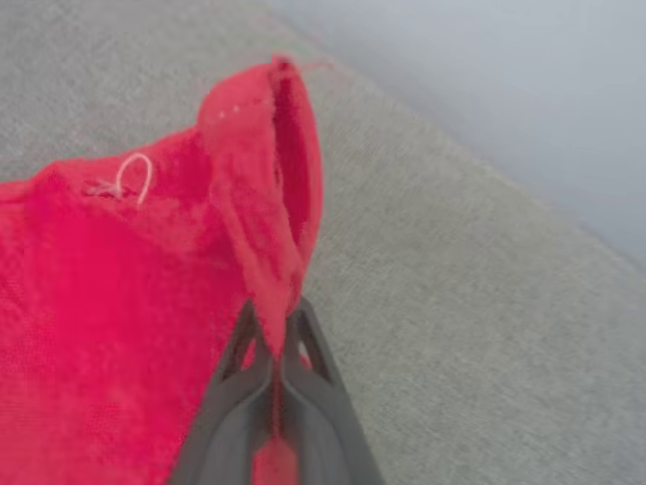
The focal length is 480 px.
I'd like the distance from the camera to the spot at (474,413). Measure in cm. 18.9 centimetres.
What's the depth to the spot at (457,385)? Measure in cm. 19.1 centimetres.
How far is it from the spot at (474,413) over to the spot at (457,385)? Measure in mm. 12 millimetres.
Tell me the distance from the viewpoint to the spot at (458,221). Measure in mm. 215 millimetres.
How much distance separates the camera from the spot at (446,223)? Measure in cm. 21.5 centimetres.
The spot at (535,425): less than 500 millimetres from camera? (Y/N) Y.
